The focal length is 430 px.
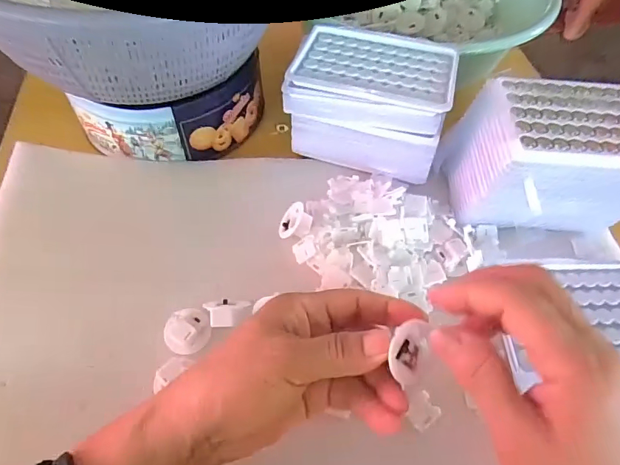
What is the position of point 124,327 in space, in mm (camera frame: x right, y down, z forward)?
(-134, 68, 313)

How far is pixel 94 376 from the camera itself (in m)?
0.29

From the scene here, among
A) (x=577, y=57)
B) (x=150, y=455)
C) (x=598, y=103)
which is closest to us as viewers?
(x=150, y=455)

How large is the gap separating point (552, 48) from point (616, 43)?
24.1cm

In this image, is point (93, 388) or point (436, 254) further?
point (436, 254)

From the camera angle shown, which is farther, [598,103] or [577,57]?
[577,57]

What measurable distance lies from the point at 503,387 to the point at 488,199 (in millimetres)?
181

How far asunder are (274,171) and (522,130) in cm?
21.0

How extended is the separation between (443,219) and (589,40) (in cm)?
202.2

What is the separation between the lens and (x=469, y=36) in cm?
51.4

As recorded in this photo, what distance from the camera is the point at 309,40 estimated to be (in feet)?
1.27

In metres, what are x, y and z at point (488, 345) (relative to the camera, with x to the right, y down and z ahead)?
(0.083, 0.052, 0.202)

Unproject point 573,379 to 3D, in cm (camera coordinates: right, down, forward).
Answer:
(10.5, 5.8, 17.3)

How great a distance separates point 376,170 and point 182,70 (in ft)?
0.61

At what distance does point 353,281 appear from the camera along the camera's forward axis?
0.33 metres

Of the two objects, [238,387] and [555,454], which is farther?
[238,387]

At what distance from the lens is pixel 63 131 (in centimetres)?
45.5

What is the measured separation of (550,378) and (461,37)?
45.0cm

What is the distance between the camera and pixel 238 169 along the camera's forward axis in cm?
40.7

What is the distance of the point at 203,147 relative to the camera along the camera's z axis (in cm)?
40.5

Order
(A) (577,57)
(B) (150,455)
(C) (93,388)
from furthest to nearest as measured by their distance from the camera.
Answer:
1. (A) (577,57)
2. (C) (93,388)
3. (B) (150,455)

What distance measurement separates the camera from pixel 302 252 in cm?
35.0

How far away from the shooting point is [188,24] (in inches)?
12.90
